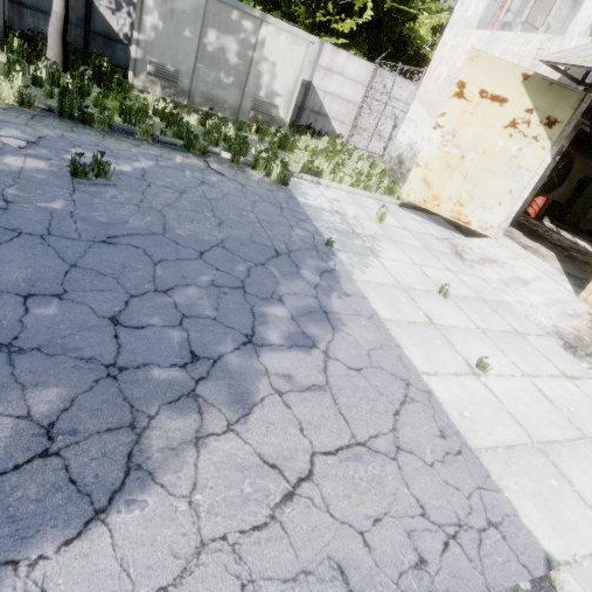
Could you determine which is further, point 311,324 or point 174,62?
point 174,62

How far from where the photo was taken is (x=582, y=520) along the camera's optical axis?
340 centimetres

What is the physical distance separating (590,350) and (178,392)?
23.3 feet

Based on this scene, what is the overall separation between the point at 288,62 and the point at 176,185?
8.67 m

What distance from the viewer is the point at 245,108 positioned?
13.1 m

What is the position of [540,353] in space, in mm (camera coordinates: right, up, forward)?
(4012, -926, 6016)

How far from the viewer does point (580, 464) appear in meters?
4.04

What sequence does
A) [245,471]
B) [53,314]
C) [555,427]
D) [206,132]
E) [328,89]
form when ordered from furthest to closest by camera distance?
[328,89]
[206,132]
[555,427]
[53,314]
[245,471]

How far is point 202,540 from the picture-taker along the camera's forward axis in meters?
2.32

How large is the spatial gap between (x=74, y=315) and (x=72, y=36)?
50.4 ft

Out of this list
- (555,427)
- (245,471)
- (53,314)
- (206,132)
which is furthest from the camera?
(206,132)

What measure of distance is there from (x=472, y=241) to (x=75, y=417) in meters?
9.76

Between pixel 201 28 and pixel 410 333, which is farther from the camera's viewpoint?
pixel 201 28

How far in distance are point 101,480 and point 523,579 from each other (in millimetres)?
3026

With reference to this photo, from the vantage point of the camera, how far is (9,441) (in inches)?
95.1

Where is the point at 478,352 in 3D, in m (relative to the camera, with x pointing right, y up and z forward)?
(2.65, -0.80, 5.35)

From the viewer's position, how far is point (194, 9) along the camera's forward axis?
36.3 feet

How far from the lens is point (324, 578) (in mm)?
2354

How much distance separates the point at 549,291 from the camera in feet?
26.6

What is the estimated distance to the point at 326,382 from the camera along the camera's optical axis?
3.78 metres

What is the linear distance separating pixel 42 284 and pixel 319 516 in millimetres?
3162

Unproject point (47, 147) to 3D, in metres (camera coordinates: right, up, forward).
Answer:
(-4.03, 2.43, 6.14)

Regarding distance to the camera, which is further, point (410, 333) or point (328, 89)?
point (328, 89)
